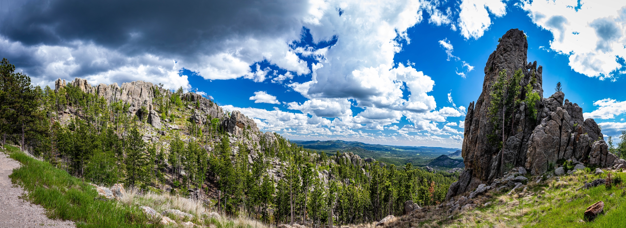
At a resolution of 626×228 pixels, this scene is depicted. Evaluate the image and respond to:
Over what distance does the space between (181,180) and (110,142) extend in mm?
21815

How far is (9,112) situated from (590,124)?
225 feet

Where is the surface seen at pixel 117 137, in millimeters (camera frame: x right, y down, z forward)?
(-63642, 7536, 68927)

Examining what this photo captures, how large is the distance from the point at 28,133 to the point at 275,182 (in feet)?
195

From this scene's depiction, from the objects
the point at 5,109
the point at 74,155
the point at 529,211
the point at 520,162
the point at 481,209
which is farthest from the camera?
the point at 74,155

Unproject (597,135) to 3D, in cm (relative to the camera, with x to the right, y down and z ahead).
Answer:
(2765, 212, 2007)

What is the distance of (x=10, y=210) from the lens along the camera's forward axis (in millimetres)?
6217

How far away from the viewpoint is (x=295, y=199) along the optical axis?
47.2 metres

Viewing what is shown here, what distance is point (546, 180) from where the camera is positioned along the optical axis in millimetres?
16733

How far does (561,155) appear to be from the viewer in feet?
61.1

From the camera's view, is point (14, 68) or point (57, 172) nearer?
point (57, 172)

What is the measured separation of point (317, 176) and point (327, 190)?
1413 centimetres

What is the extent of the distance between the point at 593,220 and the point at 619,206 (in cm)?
132

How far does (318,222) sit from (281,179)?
1540 cm

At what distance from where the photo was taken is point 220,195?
47.8m

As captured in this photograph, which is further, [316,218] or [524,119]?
[316,218]

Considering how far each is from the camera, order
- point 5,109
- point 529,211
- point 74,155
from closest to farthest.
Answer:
point 529,211, point 5,109, point 74,155

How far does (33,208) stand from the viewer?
6.58 meters

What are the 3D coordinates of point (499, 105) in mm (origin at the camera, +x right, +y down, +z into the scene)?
(24647, -1117, 27337)

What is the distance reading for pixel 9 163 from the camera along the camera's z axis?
1166 cm

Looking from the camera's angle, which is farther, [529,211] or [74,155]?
[74,155]

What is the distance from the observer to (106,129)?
259 ft

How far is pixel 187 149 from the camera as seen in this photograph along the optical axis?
7102cm
